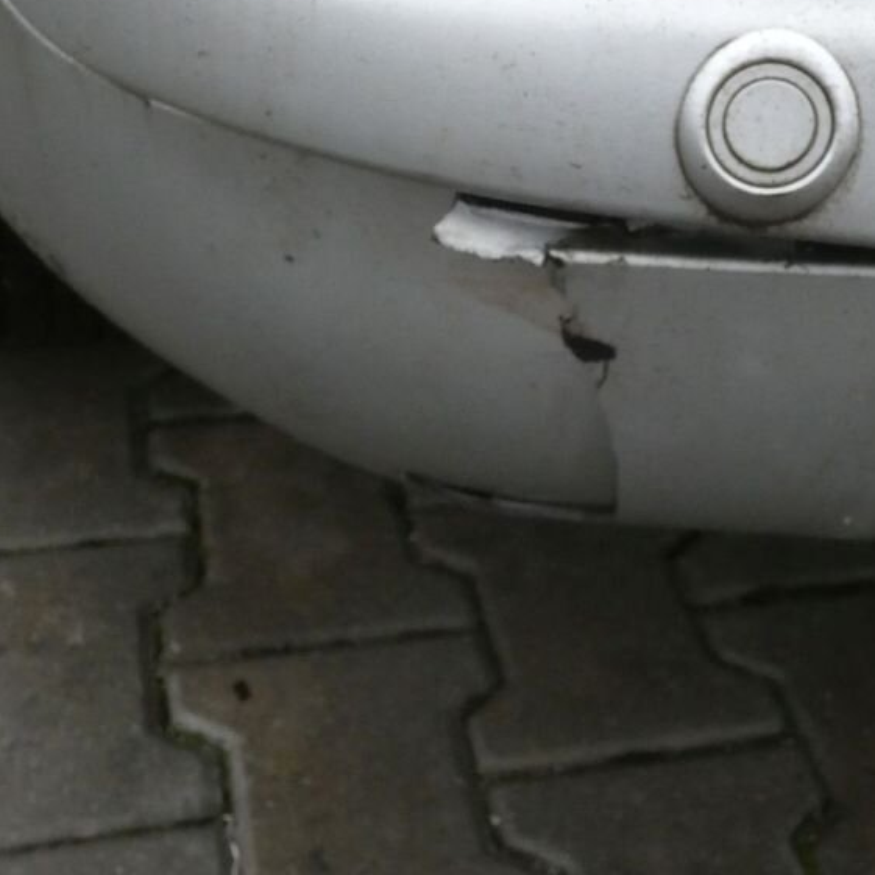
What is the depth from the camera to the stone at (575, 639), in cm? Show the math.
Opposite edges: (413, 509), (782, 728)
True size across the view ≈ 24.0 cm
Size in the image = sqrt((782 - 413)^2 + (728 - 509)^2) = 429 px
Focal length ≈ 1660 px
Depth = focal length * true size / size in the image = 1660 * 24.0 / 429 = 92.9 cm
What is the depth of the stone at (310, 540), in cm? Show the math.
Opposite edges: (165, 614), (470, 614)
True size across the view ≈ 17.7 cm
Size in the image = 470 - 165 = 305 px
Depth = focal length * true size / size in the image = 1660 * 17.7 / 305 = 96.3 cm
